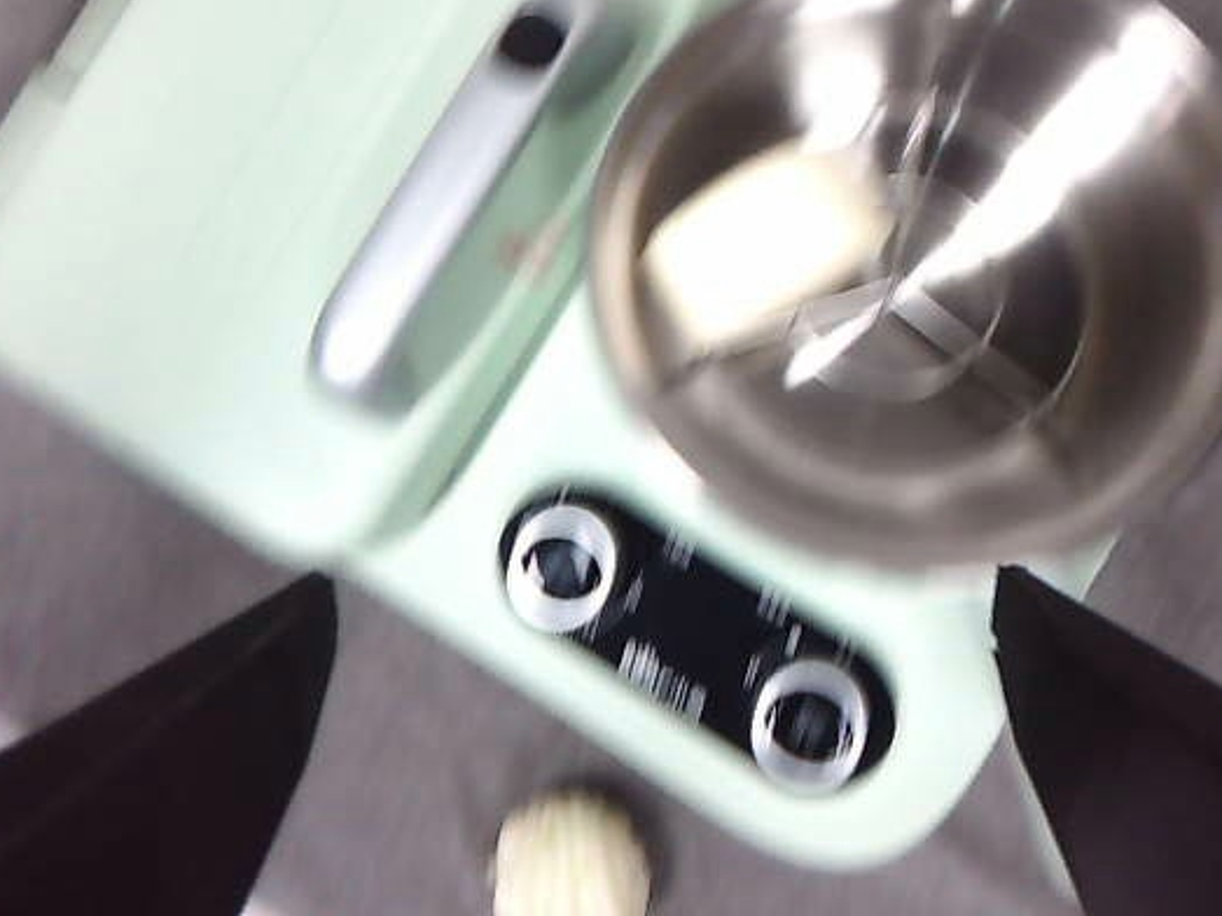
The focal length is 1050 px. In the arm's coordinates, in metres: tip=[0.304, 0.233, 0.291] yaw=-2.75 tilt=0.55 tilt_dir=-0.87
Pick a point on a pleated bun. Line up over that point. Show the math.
Pleated bun: at (571, 858)
Where the gripper would land: (783, 551)
Offset right in the picture ≈ -0.073 m
Offset up in the picture ≈ -0.102 m
Picture right, in the arm's axes = (cos(yaw), sin(yaw)) = (cos(-2.75), sin(-2.75)) = (-0.924, -0.382)
Picture up, in the arm's axes = (-sin(yaw), cos(yaw)) = (0.382, -0.924)
Move = offset right * picture right + offset up * picture up = -0.073 * (-0.924, -0.382) + (-0.102) * (0.382, -0.924) = (0.028, 0.122) m
New position = tip + move = (0.304, 0.233) + (0.028, 0.122) = (0.332, 0.355) m
Distance to move = sqrt(0.028^2 + 0.122^2) = 0.125 m
Lined up before the move (within 0.02 m)? 0.125 >= 0.02, so no
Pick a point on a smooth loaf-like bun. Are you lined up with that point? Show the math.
Smooth loaf-like bun: at (762, 241)
Where the gripper would land: (783, 551)
Offset right in the picture ≈ 0.001 m
Offset up in the picture ≈ 0.076 m
Picture right, in the arm's axes = (cos(yaw), sin(yaw)) = (cos(-2.75), sin(-2.75)) = (-0.924, -0.382)
Picture up, in the arm's axes = (-sin(yaw), cos(yaw)) = (0.382, -0.924)
Move = offset right * picture right + offset up * picture up = 0.001 * (-0.924, -0.382) + 0.076 * (0.382, -0.924) = (0.028, -0.071) m
New position = tip + move = (0.304, 0.233) + (0.028, -0.071) = (0.332, 0.162) m
Distance to move = sqrt(0.028^2 + (-0.071)^2) = 0.076 m
Lined up (within 0.02 m)? 0.076 >= 0.02, so no
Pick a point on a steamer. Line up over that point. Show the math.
Steamer: at (1113, 382)
Where the gripper would land: (783, 551)
Offset right in the picture ≈ 0.083 m
Offset up in the picture ≈ 0.044 m
Picture right, in the arm's axes = (cos(yaw), sin(yaw)) = (cos(-2.75), sin(-2.75)) = (-0.924, -0.382)
Picture up, in the arm's axes = (-sin(yaw), cos(yaw)) = (0.382, -0.924)
Move = offset right * picture right + offset up * picture up = 0.083 * (-0.924, -0.382) + 0.044 * (0.382, -0.924) = (-0.060, -0.072) m
New position = tip + move = (0.304, 0.233) + (-0.060, -0.072) = (0.244, 0.161) m
Distance to move = sqrt((-0.060)^2 + (-0.072)^2) = 0.094 m
Lined up before the move (within 0.02 m)? 0.094 >= 0.02, so no
